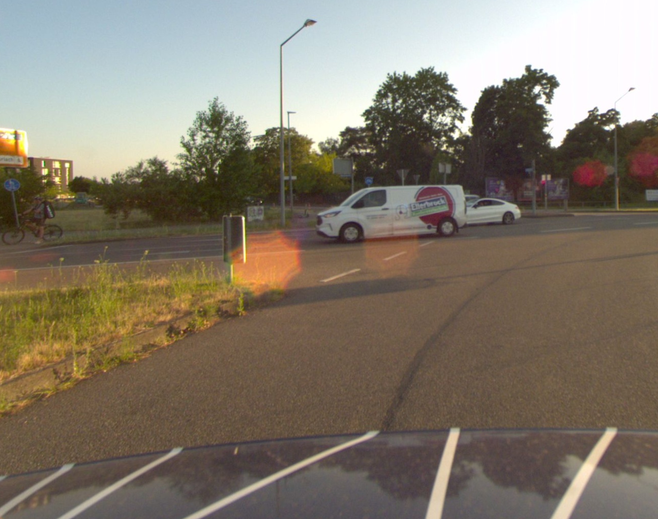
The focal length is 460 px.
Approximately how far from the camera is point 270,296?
8228 millimetres

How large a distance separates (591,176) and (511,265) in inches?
1907

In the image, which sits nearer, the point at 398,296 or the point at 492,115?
the point at 398,296

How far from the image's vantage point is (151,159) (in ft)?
99.1

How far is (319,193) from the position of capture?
266 feet

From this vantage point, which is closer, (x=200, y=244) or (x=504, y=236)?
(x=504, y=236)

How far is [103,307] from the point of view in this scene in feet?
21.5

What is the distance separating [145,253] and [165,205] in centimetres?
1450

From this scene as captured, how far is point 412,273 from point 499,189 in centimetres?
4245

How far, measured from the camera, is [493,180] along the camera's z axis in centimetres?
4771

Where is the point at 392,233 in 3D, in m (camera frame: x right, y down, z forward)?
(2.25, -0.88, 16.08)

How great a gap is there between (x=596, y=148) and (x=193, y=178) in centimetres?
5402

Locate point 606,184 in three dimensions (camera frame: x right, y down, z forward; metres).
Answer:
(37.63, -9.75, 55.43)

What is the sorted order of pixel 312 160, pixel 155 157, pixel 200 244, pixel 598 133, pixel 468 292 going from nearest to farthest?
pixel 468 292
pixel 200 244
pixel 155 157
pixel 598 133
pixel 312 160

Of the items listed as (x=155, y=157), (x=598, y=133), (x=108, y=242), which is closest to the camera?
(x=108, y=242)

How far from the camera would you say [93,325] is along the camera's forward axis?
6.49m

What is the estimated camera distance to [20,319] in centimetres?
700

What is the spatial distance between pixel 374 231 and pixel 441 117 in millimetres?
56630

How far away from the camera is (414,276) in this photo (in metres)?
9.53

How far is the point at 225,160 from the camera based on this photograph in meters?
31.3

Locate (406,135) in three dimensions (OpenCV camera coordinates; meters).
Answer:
(12.13, -19.20, 70.51)

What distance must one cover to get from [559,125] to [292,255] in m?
46.6

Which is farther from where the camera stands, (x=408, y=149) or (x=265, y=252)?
(x=408, y=149)
